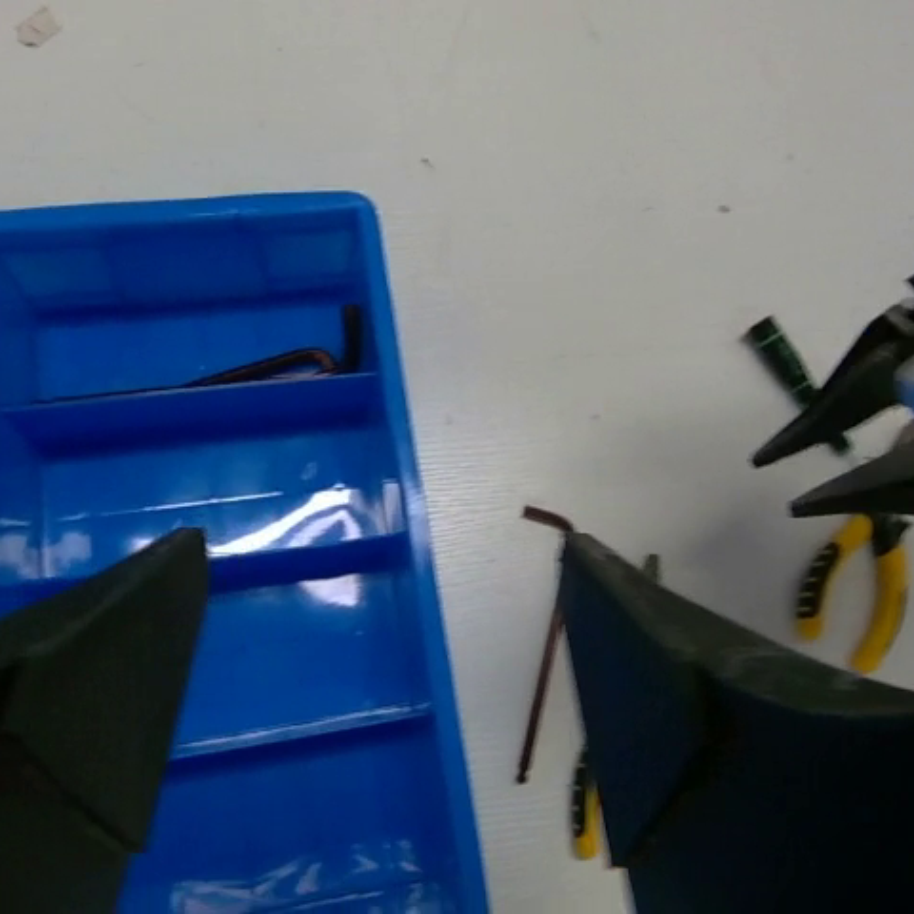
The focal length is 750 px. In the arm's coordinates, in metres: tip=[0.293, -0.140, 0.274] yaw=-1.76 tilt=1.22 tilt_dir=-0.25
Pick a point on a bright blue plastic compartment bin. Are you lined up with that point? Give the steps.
Bright blue plastic compartment bin: at (406, 459)
Spot straight below the gripper: (316, 653)
Offset right in the image ~ 0.033 m
Offset up in the image ~ 0.080 m
Image right, in the arm's axes = (cos(yaw), sin(yaw)) = (cos(-1.76), sin(-1.76)) = (-0.188, -0.982)
Image up, in the arm's axes = (-sin(yaw), cos(yaw)) = (0.982, -0.188)
Move = offset right * image right + offset up * image up = 0.033 * (-0.188, -0.982) + 0.080 * (0.982, -0.188) = (0.072, -0.047) m
Goal = tip + move = (0.293, -0.140) + (0.072, -0.047) = (0.365, -0.187) m
Length of the move = sqrt(0.072**2 + (-0.047)**2) = 0.086 m
Lined up (within 0.02 m)? 0.086 >= 0.02, so no
